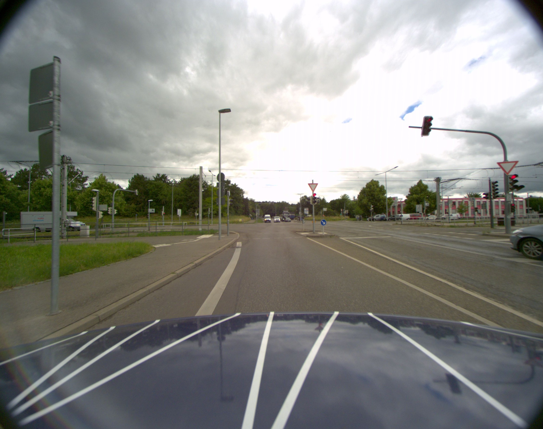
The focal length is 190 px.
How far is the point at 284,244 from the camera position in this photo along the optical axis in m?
10.8

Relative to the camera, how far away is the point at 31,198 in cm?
3333

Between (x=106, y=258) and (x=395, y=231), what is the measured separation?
19.2m

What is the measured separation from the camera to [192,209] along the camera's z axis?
6395 cm

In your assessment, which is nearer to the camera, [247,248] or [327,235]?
[247,248]

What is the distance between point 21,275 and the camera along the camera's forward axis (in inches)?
186

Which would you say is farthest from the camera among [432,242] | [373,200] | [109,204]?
[373,200]

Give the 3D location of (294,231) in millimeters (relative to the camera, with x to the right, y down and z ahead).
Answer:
(2186, 1576, 19488)

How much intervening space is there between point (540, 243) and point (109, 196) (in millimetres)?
49374

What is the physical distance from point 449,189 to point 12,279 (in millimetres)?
45981

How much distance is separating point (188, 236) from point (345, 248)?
13.0 m

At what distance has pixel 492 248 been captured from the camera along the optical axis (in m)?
7.65

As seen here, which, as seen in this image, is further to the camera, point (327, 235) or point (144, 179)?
point (144, 179)

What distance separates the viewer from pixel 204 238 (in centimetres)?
1488

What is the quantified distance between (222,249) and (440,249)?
9243mm

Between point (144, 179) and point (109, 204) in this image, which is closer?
point (109, 204)

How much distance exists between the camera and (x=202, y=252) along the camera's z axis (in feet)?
27.4

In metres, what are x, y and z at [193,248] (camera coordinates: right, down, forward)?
(-3.99, 1.61, 9.64)

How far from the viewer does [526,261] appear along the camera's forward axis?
5.61 metres

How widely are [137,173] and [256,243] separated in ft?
259

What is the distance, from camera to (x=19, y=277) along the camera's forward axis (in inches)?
188

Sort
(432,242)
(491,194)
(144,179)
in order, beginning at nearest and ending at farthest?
(432,242), (491,194), (144,179)

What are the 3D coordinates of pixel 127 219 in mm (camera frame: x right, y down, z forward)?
(-41879, 916, 54971)
